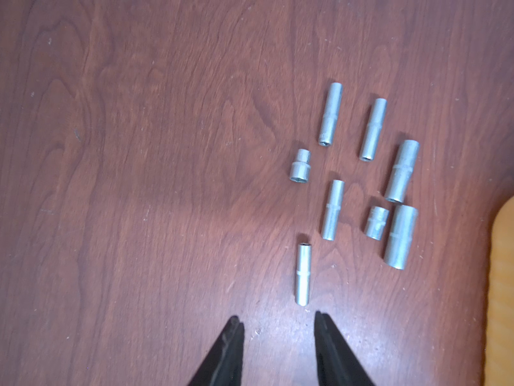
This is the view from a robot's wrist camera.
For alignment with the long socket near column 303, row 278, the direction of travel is right.
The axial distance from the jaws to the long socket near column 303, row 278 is 7 cm.
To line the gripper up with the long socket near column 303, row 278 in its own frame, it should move 2 cm right and 5 cm down.
